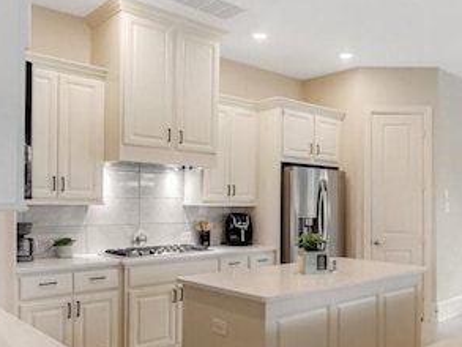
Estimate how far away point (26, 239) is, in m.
3.424
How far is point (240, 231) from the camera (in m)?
4.801
